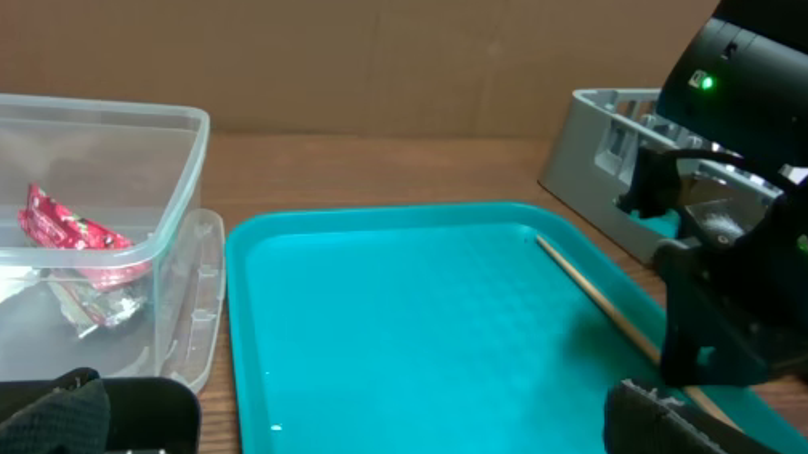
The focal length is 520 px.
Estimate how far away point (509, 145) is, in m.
0.655
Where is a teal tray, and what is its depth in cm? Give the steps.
Pixel: (430, 356)
Edges: (233, 352), (637, 352)
Span in pixels = 637 − 233 = 404 px
Real span ≈ 26.6 cm
Distance = focal length × real span / span in pixels = 520 × 26.6 / 404 = 34.2 cm
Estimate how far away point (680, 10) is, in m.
0.630
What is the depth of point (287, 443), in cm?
26.6
